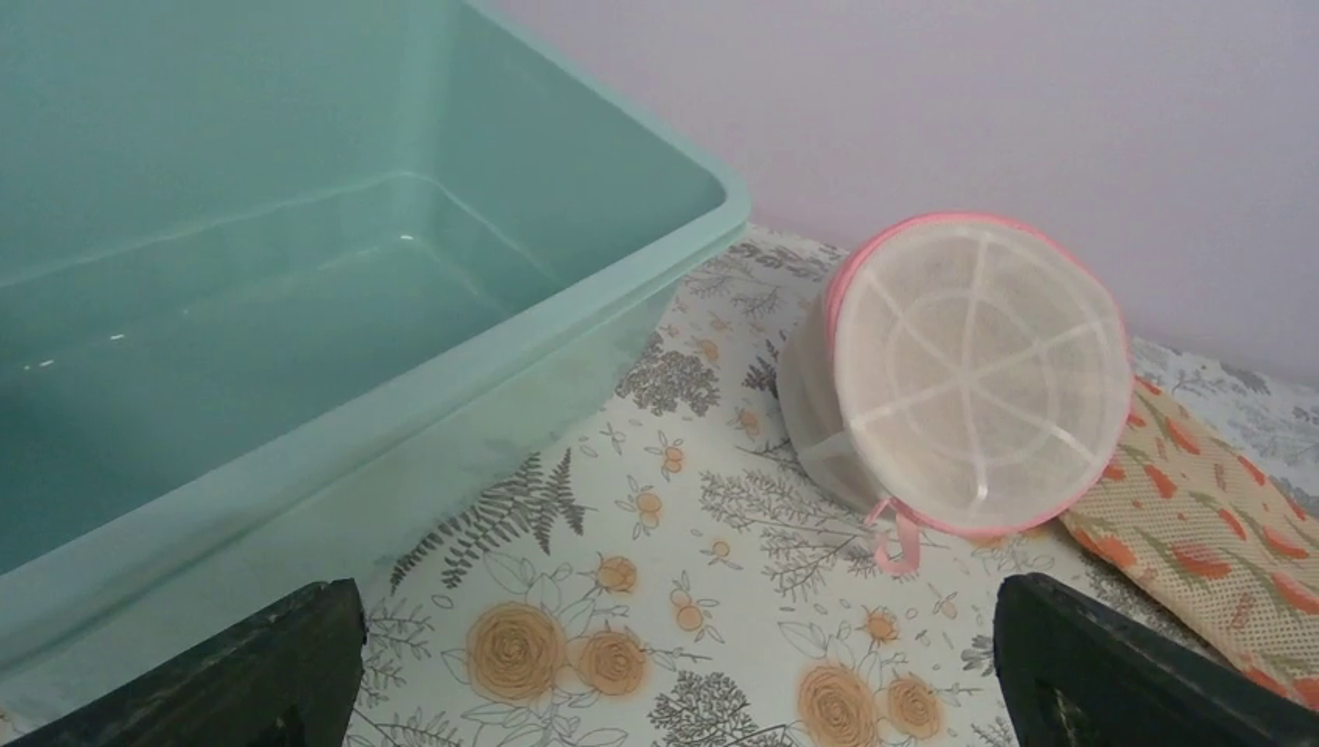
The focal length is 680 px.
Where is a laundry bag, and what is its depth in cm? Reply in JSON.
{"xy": [954, 361], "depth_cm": 32.4}
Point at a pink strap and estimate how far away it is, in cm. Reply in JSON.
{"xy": [909, 548], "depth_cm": 36.4}
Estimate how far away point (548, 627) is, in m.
0.28
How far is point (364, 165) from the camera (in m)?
0.36
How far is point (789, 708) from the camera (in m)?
0.29
